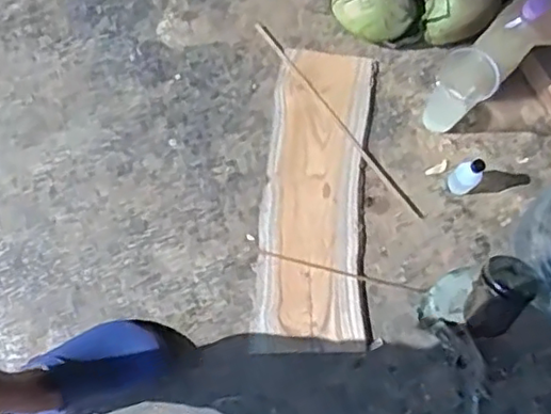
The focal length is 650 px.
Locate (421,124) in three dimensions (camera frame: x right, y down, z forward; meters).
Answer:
(0.252, -0.143, 1.116)

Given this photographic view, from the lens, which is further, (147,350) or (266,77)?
(266,77)

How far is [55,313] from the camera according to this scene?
1022 mm

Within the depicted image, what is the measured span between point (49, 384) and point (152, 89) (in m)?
0.51

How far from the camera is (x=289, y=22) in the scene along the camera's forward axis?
1.16 m

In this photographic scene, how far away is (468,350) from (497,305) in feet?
0.26

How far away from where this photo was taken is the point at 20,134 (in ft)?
3.58

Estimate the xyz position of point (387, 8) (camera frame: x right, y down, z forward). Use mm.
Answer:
(181, -322, 1047)

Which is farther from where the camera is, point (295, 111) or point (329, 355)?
point (295, 111)

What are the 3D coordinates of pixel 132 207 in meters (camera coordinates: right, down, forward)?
(-0.235, 0.001, 1.071)

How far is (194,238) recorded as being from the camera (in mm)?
1063

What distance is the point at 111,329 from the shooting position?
39.24 inches

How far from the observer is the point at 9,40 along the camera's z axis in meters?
1.12

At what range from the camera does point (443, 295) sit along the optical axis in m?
1.03

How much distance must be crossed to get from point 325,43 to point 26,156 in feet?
1.80

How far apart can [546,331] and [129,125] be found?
765mm

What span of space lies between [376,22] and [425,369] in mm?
564

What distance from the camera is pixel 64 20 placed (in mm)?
1139

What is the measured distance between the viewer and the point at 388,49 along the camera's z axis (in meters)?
1.14

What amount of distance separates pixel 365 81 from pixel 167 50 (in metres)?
0.35

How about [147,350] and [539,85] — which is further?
[539,85]
